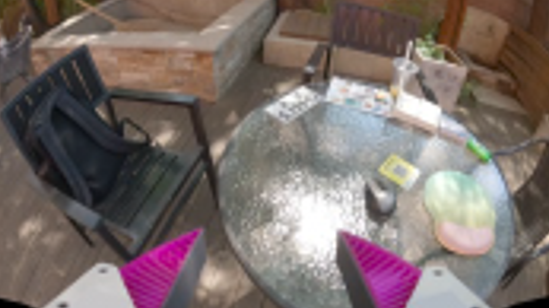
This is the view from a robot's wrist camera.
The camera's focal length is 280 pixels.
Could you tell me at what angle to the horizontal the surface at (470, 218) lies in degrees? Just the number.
5

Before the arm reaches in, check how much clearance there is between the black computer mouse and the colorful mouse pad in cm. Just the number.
9

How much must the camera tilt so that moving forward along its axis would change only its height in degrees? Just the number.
45

